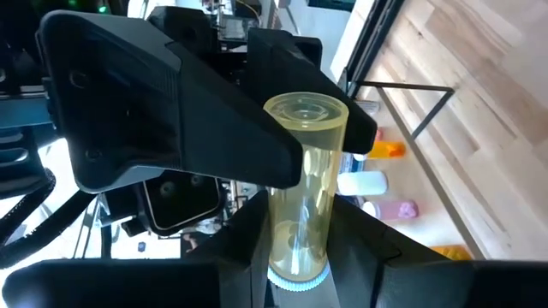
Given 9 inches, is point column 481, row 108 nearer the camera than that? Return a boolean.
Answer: False
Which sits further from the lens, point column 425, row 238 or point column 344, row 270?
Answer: Point column 425, row 238
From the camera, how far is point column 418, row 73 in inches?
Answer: 20.8 inches
